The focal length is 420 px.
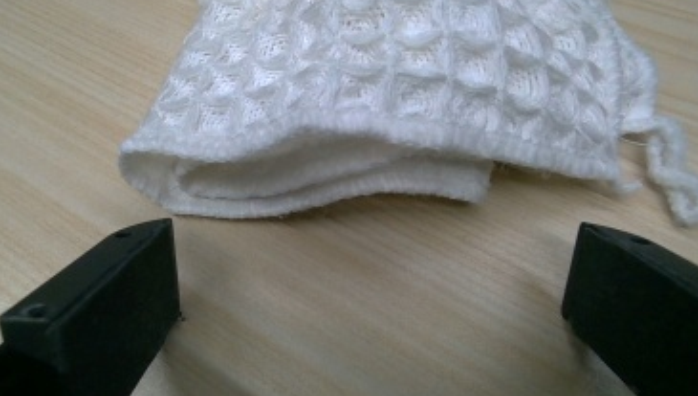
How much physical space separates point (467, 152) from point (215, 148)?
5.3cm

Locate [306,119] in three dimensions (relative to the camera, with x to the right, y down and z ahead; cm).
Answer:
(-0.8, -1.5, 7.9)

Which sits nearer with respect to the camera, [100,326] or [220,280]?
[100,326]

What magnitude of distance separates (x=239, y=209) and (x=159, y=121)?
2.8cm

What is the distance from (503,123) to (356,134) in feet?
0.108

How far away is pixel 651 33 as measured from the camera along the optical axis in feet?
0.481

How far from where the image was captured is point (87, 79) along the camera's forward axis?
0.127 m

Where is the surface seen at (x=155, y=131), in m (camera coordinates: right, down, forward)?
(-0.044, -0.015, 0.093)

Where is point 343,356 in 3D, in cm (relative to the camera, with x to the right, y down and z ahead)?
(-0.1, 3.5, 9.0)

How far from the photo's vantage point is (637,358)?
7.0 centimetres

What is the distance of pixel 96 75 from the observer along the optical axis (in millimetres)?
128

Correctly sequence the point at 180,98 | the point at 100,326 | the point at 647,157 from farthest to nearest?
the point at 647,157, the point at 180,98, the point at 100,326

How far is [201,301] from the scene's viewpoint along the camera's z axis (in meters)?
0.095

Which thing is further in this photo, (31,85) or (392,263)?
(31,85)

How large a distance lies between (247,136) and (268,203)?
0.075 ft

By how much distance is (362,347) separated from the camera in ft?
0.301

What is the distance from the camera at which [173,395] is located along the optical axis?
0.085 m

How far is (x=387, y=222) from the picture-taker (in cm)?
10.8

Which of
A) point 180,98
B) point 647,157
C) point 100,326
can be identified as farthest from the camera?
point 647,157

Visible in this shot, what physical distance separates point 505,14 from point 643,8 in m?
0.098

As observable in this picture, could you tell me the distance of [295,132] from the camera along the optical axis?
0.081 m

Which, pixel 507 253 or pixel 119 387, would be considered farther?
pixel 507 253

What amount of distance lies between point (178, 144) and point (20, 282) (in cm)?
5.3
